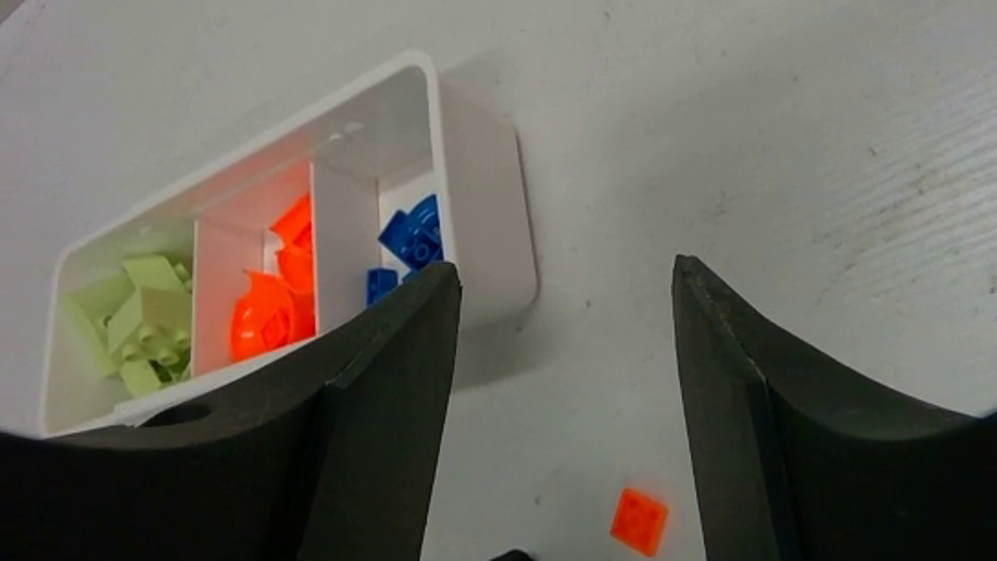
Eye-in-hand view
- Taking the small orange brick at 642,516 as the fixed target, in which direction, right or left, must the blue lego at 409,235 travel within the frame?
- right
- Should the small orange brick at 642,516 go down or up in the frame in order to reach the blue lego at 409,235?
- up
